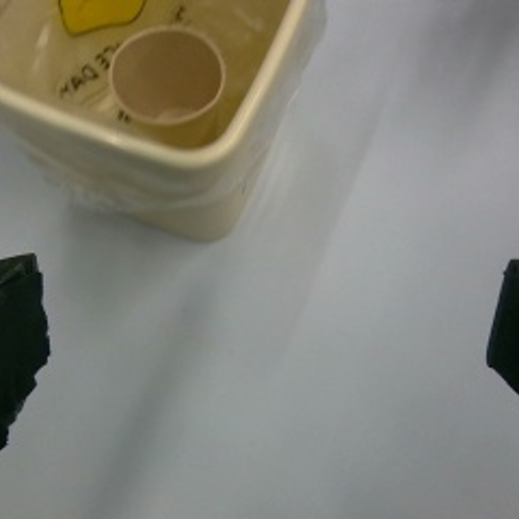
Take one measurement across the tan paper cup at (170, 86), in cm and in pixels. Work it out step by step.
Actual span ≈ 7.7 cm
Edge pixels: (111, 86), (221, 86)
Span in pixels = 221 − 111 = 110 px
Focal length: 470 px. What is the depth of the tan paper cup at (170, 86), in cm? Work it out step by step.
Depth = focal length × actual span ÷ span in pixels = 470 × 7.7 ÷ 110 = 32.9 cm
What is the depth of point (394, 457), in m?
0.314
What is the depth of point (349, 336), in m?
0.336
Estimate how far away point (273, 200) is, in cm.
36.5
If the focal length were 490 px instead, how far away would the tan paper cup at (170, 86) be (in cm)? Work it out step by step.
Depth = focal length × actual span ÷ span in pixels = 490 × 7.7 ÷ 110 = 34.3 cm
